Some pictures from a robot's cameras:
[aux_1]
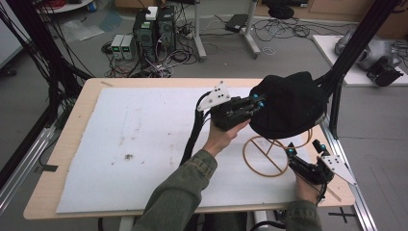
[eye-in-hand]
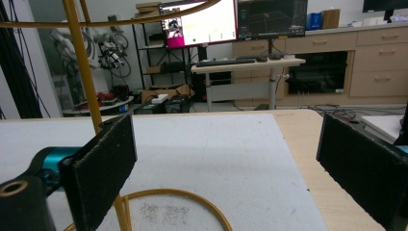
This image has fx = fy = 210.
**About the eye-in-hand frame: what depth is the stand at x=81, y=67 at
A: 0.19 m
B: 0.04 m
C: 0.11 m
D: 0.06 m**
C

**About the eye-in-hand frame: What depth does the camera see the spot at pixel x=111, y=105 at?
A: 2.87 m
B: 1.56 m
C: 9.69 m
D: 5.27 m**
A

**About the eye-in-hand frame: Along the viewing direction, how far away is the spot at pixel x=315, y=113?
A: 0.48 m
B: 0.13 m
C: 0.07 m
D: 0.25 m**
A

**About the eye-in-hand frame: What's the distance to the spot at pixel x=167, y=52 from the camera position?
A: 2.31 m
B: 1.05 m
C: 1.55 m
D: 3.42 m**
D

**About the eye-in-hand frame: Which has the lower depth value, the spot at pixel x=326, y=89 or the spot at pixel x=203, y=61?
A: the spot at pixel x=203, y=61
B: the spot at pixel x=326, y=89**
A

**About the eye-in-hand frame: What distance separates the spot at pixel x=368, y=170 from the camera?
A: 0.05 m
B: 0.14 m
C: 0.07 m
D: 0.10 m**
C

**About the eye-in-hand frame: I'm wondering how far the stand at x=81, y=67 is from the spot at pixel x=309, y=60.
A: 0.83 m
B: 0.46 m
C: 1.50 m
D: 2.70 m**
D

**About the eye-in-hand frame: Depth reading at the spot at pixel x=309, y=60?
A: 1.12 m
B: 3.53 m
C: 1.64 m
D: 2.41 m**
D

